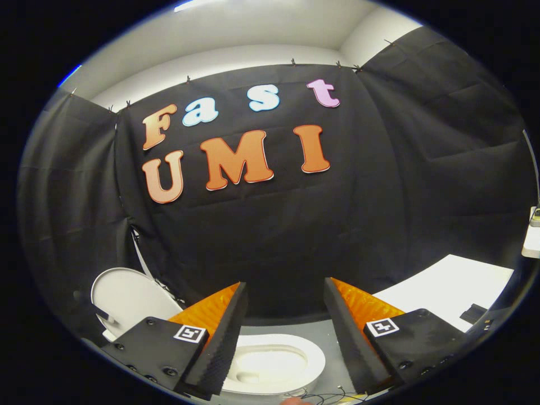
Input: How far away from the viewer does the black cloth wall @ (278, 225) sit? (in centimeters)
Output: about 102.3 centimetres
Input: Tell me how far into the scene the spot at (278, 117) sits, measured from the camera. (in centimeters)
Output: about 100.7 centimetres
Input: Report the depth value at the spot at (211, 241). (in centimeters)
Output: about 108.1 centimetres
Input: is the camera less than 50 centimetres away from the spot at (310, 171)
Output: nope
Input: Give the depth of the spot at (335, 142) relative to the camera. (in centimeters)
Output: about 98.4 centimetres
